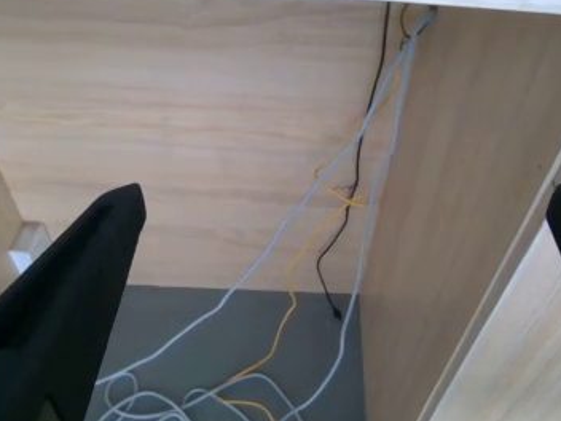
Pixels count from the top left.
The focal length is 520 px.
- depth check: the spot at (171, 3) vs the spot at (518, 353), which is farther
= spot at (171, 3)
- how far away is the spot at (518, 353) from the spot at (303, 365)
(in centimeters) Leave out the unit.
= 68.2
- The spot at (359, 10) or the spot at (337, 354), farther from camera?
= spot at (337, 354)
